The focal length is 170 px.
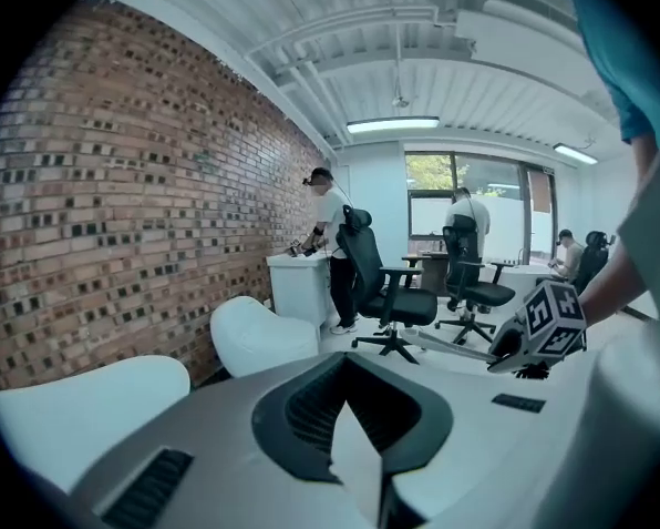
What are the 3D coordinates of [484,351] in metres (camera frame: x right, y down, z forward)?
(1.400, 0.791, 1.070)

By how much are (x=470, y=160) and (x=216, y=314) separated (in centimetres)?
430.2

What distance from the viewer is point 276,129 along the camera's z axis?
1.487 metres

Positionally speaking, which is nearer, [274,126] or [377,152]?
[274,126]

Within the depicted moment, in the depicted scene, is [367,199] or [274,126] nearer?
[274,126]

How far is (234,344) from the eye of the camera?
835 mm

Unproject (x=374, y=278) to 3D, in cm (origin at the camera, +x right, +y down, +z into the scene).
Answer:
(33.9, 10.9, 123.3)

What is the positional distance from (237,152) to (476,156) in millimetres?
3898

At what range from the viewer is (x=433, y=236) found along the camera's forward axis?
9.173 feet

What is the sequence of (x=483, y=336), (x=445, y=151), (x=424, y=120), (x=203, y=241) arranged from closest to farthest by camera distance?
(x=203, y=241), (x=483, y=336), (x=424, y=120), (x=445, y=151)

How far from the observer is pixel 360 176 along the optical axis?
286.9 cm

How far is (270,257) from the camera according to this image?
1.565 m

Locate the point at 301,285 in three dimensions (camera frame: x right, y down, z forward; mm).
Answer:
(-255, 189, 1488)

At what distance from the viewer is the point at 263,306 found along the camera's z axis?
1196 mm

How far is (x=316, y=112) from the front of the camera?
2.070 m

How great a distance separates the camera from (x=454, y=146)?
2222 millimetres

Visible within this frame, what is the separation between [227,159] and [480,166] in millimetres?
3978

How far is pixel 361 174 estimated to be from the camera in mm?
2853

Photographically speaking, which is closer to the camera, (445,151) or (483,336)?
(483,336)

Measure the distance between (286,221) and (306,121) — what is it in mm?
1355

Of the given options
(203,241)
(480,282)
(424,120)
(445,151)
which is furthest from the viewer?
(445,151)

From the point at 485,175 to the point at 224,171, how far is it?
4.065 meters

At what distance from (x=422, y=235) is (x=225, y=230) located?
3065 mm
